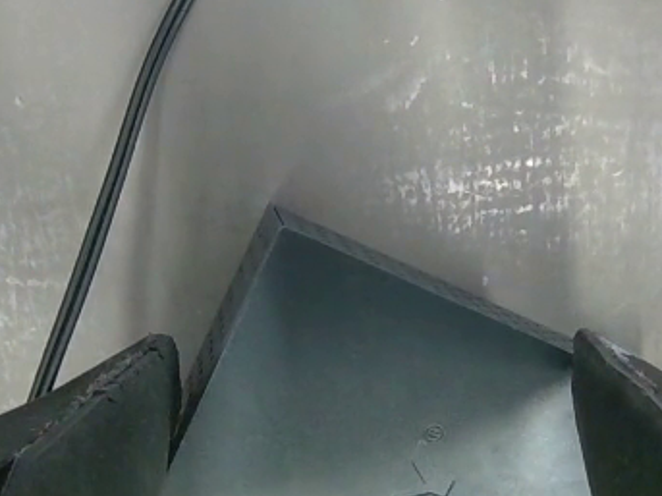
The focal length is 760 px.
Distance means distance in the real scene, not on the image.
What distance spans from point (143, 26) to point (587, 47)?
0.304 ft

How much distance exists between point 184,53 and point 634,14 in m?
0.10

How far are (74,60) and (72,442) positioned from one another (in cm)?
7.7

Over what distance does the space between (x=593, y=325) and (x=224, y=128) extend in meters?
0.10

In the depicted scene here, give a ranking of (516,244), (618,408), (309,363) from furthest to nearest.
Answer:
(516,244)
(309,363)
(618,408)

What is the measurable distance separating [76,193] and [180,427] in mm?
50

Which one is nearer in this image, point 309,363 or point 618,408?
point 618,408

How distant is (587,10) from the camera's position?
0.522ft

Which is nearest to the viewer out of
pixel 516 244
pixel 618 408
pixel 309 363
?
pixel 618 408

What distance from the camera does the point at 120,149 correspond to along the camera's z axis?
0.15 metres

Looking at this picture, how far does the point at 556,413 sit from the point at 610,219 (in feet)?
0.16

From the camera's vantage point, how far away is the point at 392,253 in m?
0.17

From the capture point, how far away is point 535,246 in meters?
0.17

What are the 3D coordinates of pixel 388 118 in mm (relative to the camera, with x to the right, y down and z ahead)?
(12, -27, 158)

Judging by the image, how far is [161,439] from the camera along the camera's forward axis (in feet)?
0.46

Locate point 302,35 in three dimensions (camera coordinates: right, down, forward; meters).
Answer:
(-0.006, -0.042, 0.151)

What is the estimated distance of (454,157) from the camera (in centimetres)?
16.2

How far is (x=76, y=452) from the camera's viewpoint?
0.10 meters

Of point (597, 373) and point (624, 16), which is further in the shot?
point (624, 16)

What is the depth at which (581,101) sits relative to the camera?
0.16 m

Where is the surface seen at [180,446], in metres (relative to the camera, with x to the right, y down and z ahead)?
(-0.028, 0.037, 0.143)

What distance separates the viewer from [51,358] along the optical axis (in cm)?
15.7

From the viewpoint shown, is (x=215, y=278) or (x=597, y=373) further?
(x=215, y=278)
